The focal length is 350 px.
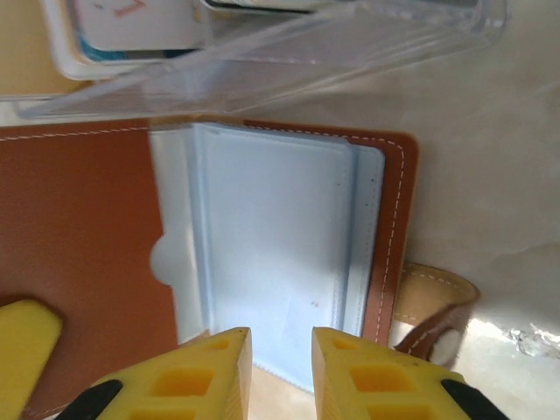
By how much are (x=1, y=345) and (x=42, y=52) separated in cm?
8.4

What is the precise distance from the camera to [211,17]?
6.7cm

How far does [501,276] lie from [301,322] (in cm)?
6.6

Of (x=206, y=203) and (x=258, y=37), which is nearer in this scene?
(x=258, y=37)

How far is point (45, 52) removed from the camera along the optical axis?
88mm

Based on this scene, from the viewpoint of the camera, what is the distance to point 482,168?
94 millimetres

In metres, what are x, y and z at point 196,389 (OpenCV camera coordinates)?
(-0.018, 0.037, 0.072)

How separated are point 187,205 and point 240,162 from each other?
29 millimetres

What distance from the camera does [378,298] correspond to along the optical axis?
4.34 inches

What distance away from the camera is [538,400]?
3.91 inches

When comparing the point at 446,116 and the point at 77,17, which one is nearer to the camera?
the point at 77,17

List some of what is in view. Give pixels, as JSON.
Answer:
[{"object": "clear rack", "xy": [350, 44]}]

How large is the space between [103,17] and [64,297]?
9.1 centimetres

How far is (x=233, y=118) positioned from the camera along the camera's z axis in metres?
0.135

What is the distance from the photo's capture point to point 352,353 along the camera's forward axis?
7.4 centimetres

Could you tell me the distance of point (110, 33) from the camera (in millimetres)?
70

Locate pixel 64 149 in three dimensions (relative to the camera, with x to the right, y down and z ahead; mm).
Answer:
(-67, -20, 105)
